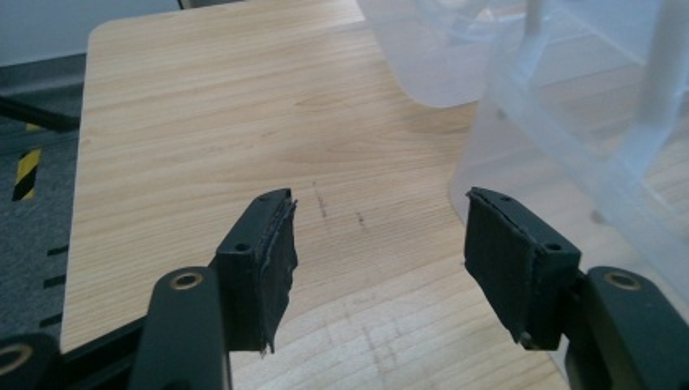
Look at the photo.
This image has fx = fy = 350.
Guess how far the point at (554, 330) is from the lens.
0.08 m
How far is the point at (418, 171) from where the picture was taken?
0.25 m
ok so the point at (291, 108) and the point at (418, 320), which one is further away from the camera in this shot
the point at (291, 108)
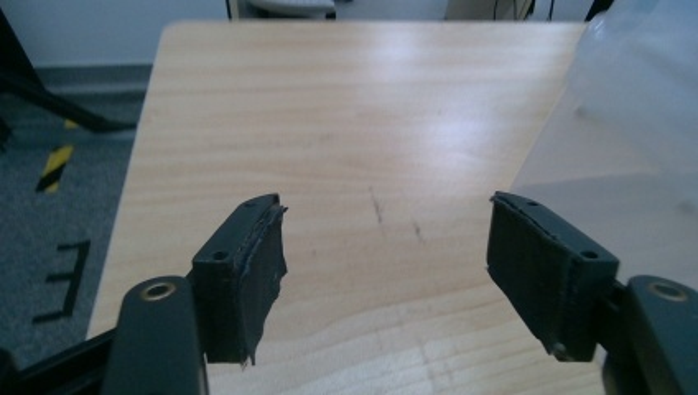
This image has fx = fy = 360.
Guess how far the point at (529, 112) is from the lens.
0.32 m
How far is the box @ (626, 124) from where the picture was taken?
0.14 m
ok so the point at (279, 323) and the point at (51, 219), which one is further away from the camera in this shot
the point at (51, 219)
